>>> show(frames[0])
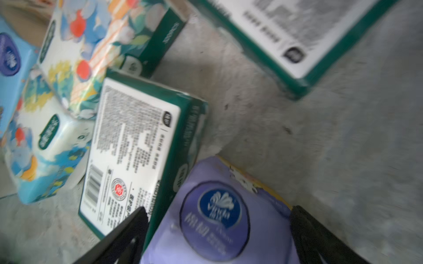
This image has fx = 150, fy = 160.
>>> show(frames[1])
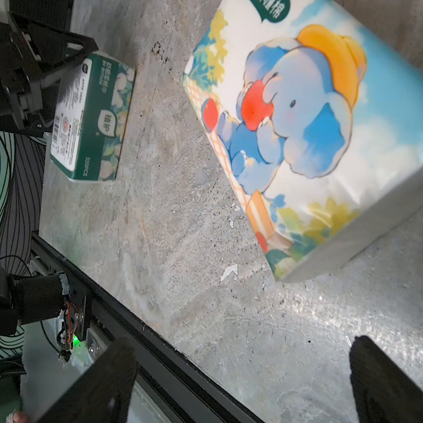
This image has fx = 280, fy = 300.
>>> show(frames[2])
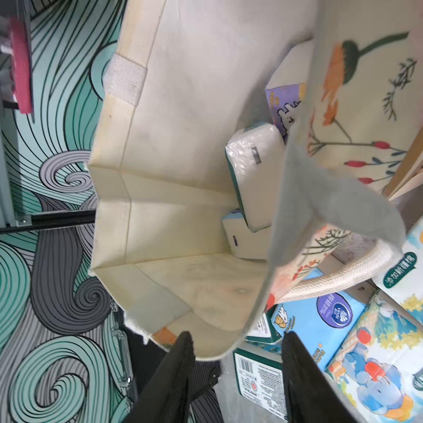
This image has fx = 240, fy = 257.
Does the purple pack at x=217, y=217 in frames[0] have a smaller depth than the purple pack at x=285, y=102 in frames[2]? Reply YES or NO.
YES
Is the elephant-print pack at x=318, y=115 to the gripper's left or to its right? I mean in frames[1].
right
